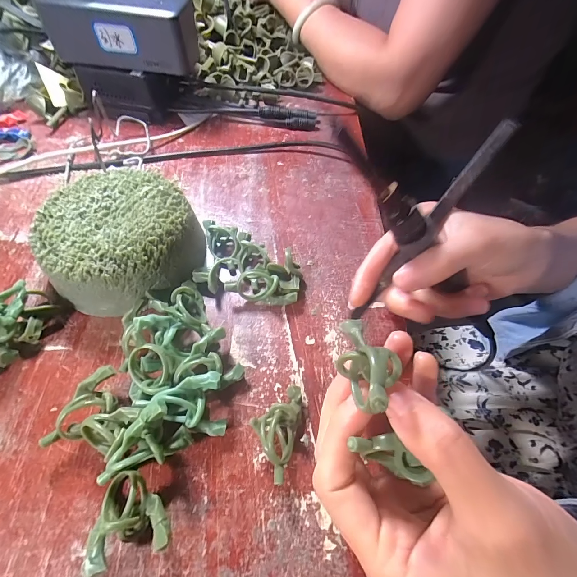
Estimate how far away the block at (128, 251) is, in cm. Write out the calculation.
Edge pixels: (46, 275), (187, 200)
Actual size ≈ 11.7 cm
Size in pixels = √((187 - 46)² + (275 - 200)²) = 160 px
Focal length ≈ 310 px
Depth = focal length × actual size / size in pixels = 310 × 11.7 / 160 = 22.7 cm
